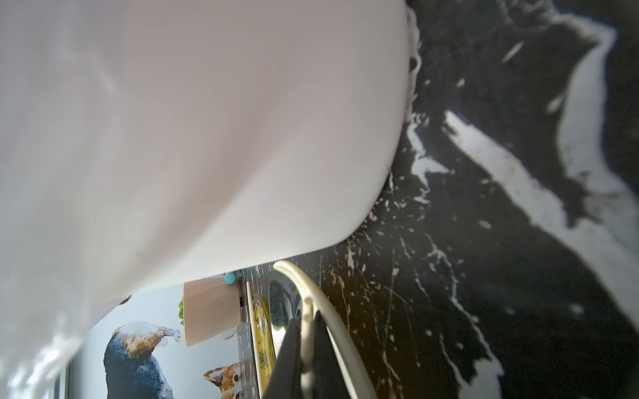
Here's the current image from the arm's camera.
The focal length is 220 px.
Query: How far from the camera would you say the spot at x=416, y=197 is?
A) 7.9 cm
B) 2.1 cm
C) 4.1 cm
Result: A)
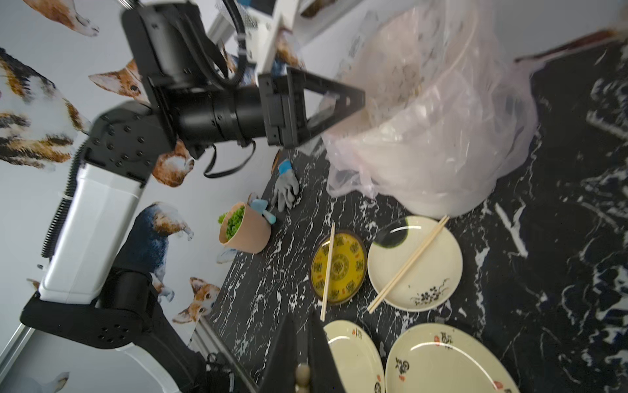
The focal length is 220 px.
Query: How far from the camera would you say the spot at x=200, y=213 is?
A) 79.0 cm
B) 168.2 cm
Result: A)
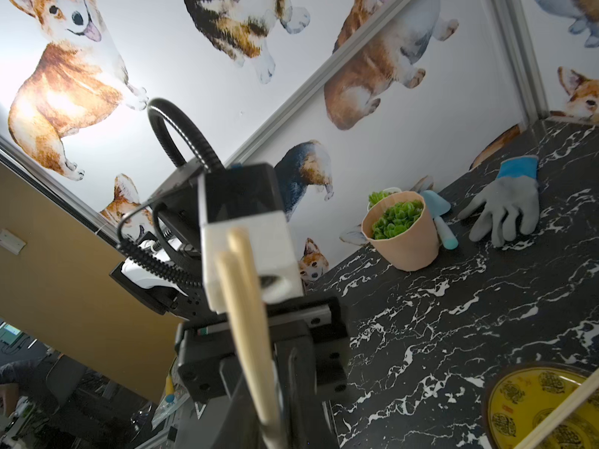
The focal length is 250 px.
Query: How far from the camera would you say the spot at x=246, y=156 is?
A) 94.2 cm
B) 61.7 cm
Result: B)
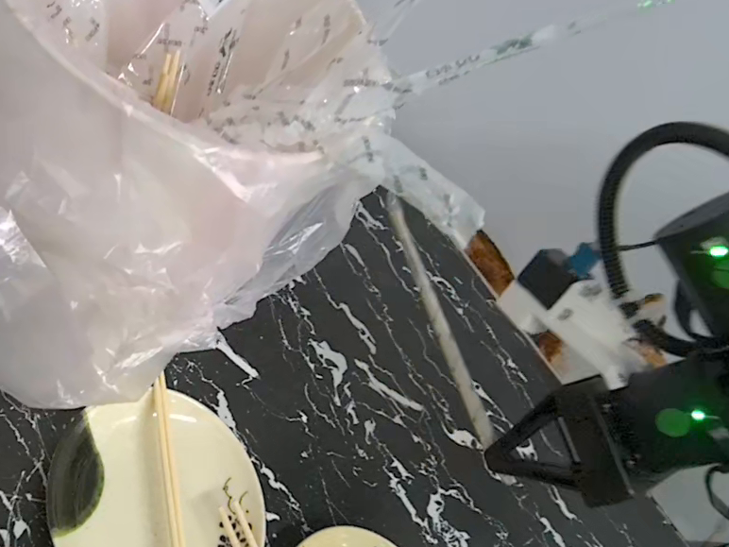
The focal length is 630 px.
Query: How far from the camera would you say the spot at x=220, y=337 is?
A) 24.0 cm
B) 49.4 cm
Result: B)
